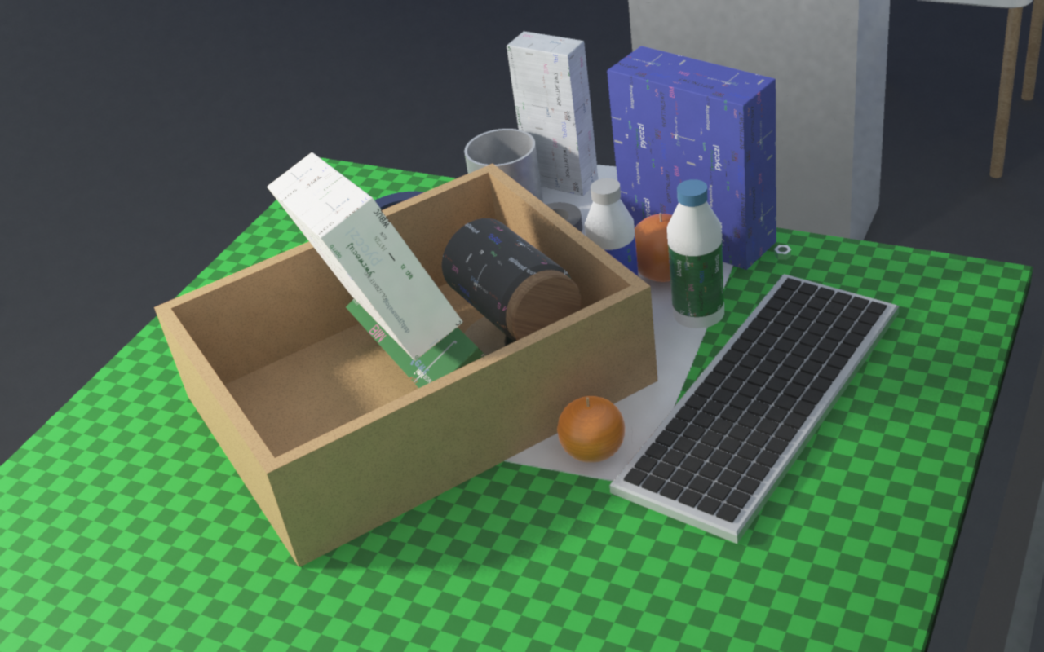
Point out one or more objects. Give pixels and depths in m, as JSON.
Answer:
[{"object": "keyboard", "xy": [755, 407], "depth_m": 1.240}, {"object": "nut", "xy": [782, 252], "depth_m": 1.442}]

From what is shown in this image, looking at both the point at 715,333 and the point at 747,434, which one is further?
the point at 715,333

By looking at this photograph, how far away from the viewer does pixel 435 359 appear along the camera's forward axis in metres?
1.258

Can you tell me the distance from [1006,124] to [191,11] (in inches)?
108.01

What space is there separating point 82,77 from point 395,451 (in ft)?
11.006

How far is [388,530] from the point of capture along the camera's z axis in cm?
119.8

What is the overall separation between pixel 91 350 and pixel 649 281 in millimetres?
1908

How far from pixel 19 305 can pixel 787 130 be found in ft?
6.129

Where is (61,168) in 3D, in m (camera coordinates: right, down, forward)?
(-1.303, -0.447, 3.675)

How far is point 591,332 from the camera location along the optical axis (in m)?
1.225

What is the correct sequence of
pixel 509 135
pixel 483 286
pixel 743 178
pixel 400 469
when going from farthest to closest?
pixel 509 135 > pixel 743 178 > pixel 483 286 > pixel 400 469

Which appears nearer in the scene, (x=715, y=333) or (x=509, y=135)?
(x=715, y=333)

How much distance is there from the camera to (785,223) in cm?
283.6

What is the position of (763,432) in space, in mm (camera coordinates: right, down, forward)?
(226, 100, 1215)

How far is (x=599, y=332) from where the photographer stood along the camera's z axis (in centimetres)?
123.1

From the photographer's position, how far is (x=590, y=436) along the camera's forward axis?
1.193m

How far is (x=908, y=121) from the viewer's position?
3307 mm

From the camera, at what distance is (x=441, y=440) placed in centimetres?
119.0
